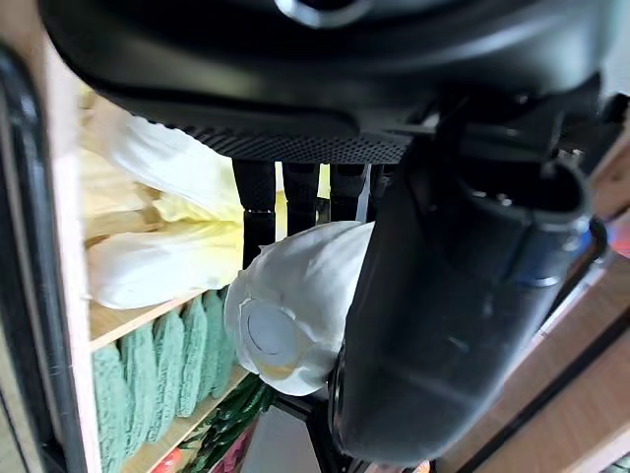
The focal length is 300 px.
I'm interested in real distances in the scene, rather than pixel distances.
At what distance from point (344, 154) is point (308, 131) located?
0.060 ft

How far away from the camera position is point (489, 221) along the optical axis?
42mm

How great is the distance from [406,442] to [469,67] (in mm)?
75

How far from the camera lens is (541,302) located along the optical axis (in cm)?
4.7

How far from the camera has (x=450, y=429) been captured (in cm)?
6.2

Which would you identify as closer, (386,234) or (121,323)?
(386,234)

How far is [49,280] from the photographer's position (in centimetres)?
22.7

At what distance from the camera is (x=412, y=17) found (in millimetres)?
40

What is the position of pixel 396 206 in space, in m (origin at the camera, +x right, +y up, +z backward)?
(0.011, 0.008, -0.052)

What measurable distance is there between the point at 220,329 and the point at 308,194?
467 mm

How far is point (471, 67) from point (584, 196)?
25 millimetres

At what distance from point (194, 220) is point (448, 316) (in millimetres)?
342

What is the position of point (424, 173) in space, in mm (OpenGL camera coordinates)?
(15, 12, -47)

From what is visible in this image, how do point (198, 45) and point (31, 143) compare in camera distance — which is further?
point (31, 143)

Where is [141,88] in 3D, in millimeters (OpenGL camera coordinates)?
(-32, 27, -50)

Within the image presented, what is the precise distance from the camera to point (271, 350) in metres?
0.092

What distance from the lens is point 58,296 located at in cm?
23.7

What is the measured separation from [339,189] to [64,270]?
0.228m

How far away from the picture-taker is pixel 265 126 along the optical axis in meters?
0.060

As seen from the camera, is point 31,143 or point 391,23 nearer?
point 391,23

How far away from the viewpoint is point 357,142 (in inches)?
2.78

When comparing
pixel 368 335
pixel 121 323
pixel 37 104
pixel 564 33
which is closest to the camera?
pixel 564 33

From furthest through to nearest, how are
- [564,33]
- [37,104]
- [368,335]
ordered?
1. [37,104]
2. [368,335]
3. [564,33]
